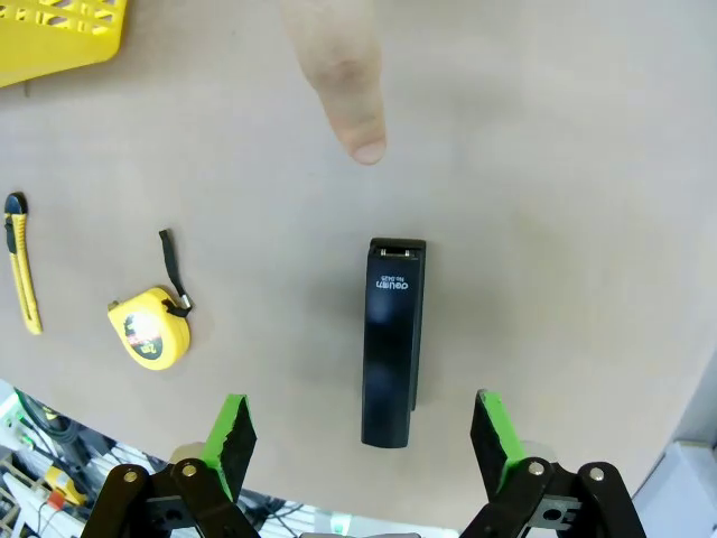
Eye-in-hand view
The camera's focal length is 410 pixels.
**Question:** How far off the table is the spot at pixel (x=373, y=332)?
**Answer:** 0.045 meters

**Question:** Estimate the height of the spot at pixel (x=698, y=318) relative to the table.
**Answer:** 0.000 meters

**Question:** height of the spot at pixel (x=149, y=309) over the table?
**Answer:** 0.023 meters

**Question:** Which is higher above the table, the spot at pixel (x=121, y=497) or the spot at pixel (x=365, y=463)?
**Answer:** the spot at pixel (x=121, y=497)

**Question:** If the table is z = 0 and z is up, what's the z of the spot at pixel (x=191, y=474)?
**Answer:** 0.169 meters

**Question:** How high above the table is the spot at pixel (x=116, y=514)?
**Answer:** 0.191 meters

